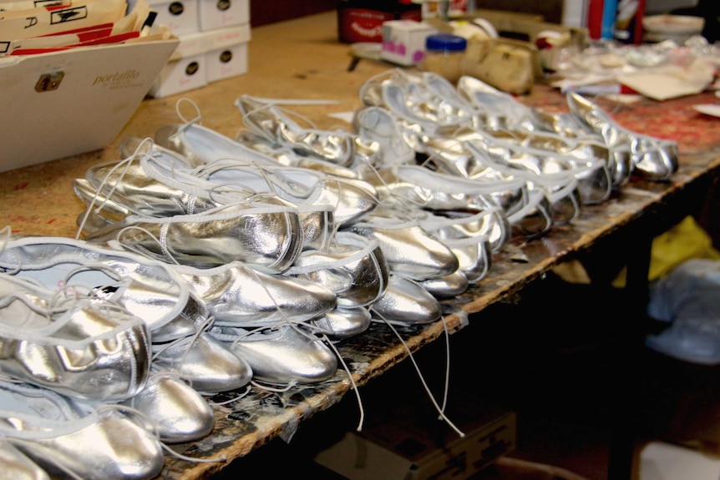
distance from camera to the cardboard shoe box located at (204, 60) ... 84.3in
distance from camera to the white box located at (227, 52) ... 86.5in
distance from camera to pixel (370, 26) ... 98.7in
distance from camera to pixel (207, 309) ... 51.3in
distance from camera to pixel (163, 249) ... 53.1in
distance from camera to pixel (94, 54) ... 64.3in
